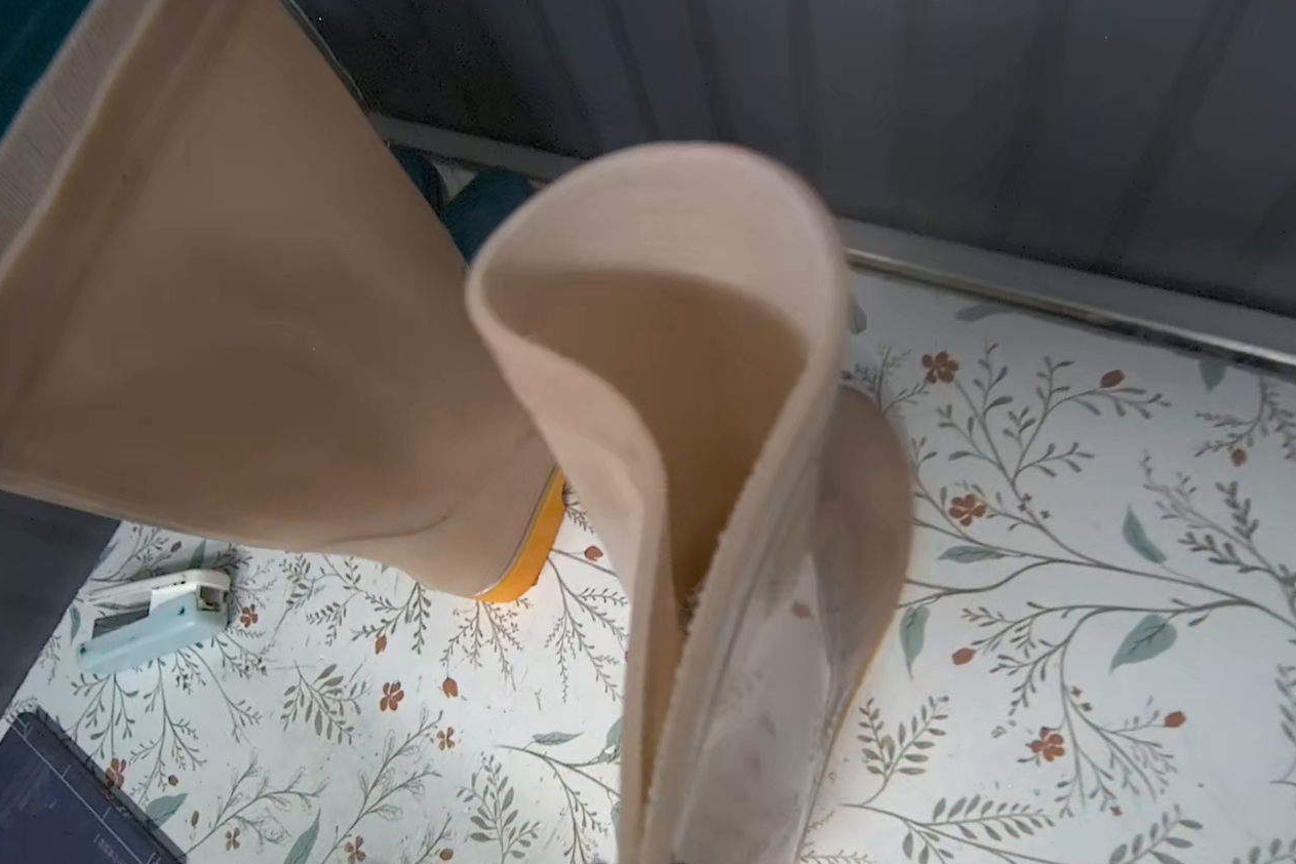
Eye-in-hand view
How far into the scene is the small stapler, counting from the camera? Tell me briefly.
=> The small stapler sits about 44.3 centimetres away.
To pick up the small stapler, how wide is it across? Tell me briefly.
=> 4.9 centimetres or so.
